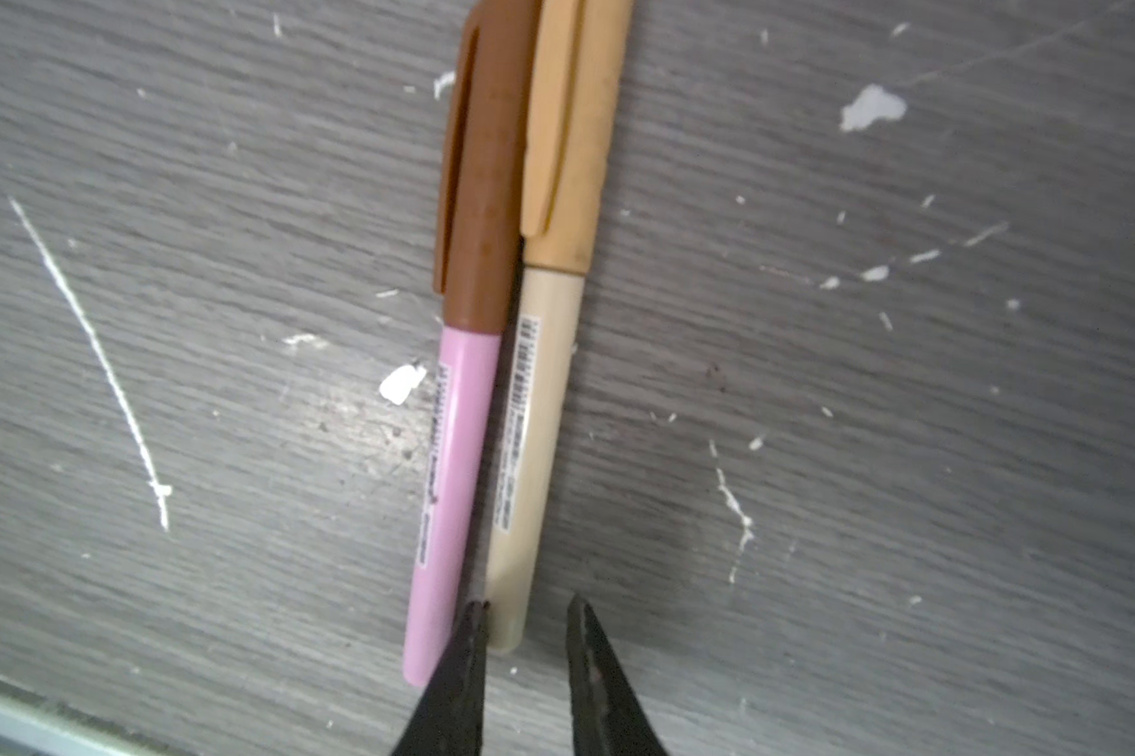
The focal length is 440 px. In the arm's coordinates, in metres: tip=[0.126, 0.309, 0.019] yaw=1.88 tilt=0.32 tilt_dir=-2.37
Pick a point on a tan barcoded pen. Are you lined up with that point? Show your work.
Tan barcoded pen: at (586, 7)
Going straight down, the gripper lands at: (527, 612)
Offset right in the image ≈ 0.011 m
Offset up in the image ≈ 0.109 m
Image right, in the arm's axes = (cos(yaw), sin(yaw)) = (cos(1.88), sin(1.88)) = (-0.304, 0.953)
Image up, in the arm's axes = (-sin(yaw), cos(yaw)) = (-0.953, -0.304)
Move = offset right * image right + offset up * image up = 0.011 * (-0.304, 0.953) + 0.109 * (-0.953, -0.304) = (-0.107, -0.023) m
New position = tip + move = (0.126, 0.309) + (-0.107, -0.023) = (0.019, 0.286) m
Distance to move = sqrt((-0.107)^2 + (-0.023)^2) = 0.109 m
Lined up (within 0.02 m)? 0.109 >= 0.02, so no
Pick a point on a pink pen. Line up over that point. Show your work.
Pink pen: at (482, 167)
Going straight down, the gripper lands at: (527, 612)
Offset right in the image ≈ -0.007 m
Offset up in the image ≈ 0.086 m
Image right, in the arm's axes = (cos(yaw), sin(yaw)) = (cos(1.88), sin(1.88)) = (-0.304, 0.953)
Image up, in the arm's axes = (-sin(yaw), cos(yaw)) = (-0.953, -0.304)
Move = offset right * image right + offset up * image up = -0.007 * (-0.304, 0.953) + 0.086 * (-0.953, -0.304) = (-0.080, -0.033) m
New position = tip + move = (0.126, 0.309) + (-0.080, -0.033) = (0.046, 0.276) m
Distance to move = sqrt((-0.080)^2 + (-0.033)^2) = 0.087 m
Lined up before the move (within 0.02 m)? 0.087 >= 0.02, so no
